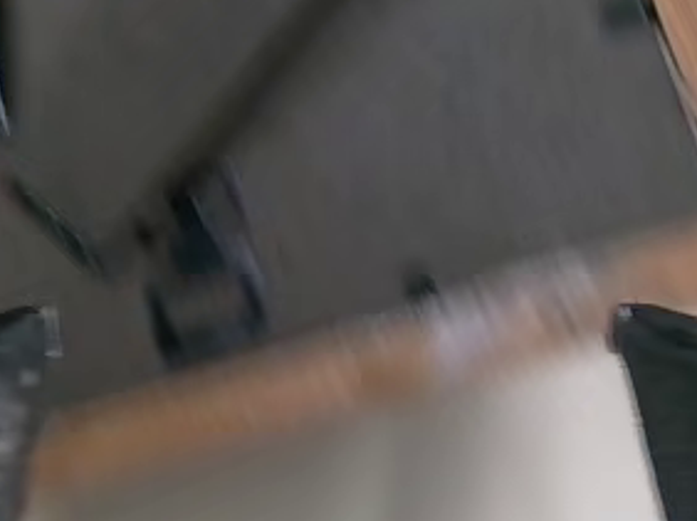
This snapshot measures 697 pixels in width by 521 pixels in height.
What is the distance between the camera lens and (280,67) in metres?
0.154

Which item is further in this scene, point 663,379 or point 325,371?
point 325,371

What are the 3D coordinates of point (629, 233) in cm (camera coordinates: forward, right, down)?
(13.5, 3.8, -0.4)

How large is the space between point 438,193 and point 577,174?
0.064 feet

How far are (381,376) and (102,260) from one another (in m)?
0.049

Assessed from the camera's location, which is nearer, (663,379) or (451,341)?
(663,379)

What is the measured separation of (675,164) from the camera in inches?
5.34

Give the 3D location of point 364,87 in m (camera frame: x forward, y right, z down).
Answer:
(0.150, 0.002, -0.027)

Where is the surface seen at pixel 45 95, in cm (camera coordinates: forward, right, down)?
(16.2, -5.2, -2.8)

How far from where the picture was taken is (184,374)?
149mm

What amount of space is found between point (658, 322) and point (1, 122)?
11.5 cm

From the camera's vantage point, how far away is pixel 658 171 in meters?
0.136

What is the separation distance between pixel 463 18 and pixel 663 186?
3.9cm

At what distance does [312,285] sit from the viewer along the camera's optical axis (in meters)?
0.146

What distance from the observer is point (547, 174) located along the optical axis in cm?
14.0

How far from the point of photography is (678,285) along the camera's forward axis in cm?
13.2

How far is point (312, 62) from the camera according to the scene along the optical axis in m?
0.152

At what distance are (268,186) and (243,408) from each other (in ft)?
0.112

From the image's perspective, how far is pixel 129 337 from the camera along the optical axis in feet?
0.498

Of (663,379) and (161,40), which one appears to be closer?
(663,379)
